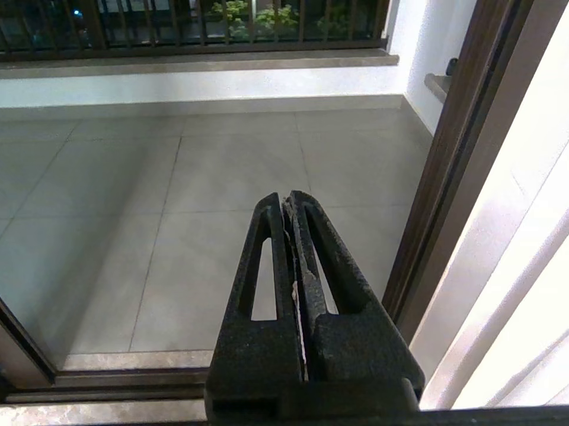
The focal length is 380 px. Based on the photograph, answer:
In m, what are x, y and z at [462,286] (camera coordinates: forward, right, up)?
(0.673, 0.301, -0.126)

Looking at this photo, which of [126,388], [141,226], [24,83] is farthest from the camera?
[24,83]

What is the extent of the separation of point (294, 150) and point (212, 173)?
34.5cm

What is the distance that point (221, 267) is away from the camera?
1.169m

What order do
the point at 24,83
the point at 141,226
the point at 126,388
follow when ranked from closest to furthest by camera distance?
the point at 126,388 → the point at 141,226 → the point at 24,83

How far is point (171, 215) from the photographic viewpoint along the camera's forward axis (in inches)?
51.75

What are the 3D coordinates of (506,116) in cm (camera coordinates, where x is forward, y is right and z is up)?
(48.3, 26.9, 11.7)

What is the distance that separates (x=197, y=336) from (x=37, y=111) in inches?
58.29

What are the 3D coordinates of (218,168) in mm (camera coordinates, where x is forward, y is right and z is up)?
(1474, -261, 170)

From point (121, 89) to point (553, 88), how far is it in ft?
6.185

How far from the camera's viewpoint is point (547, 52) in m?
0.429

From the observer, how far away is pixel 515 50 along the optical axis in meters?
0.444

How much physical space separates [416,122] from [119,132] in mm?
1315

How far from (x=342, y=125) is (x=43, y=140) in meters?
1.329

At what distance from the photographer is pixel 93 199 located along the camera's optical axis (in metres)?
1.371

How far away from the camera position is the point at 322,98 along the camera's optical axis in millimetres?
1902

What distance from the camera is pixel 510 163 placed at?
51.5 centimetres

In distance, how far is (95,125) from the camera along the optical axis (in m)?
1.698

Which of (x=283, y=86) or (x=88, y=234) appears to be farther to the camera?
(x=283, y=86)

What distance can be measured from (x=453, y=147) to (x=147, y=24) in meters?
1.856

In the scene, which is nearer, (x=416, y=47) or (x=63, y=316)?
(x=63, y=316)

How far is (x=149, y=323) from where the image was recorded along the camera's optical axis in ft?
3.410
